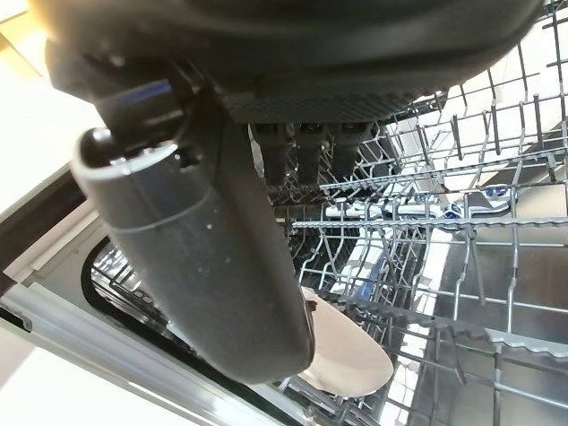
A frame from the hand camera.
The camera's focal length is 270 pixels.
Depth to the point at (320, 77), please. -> 0.058m
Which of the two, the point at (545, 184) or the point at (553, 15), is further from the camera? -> the point at (553, 15)
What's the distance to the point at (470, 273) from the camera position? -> 0.273m
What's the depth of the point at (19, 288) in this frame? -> 0.193m
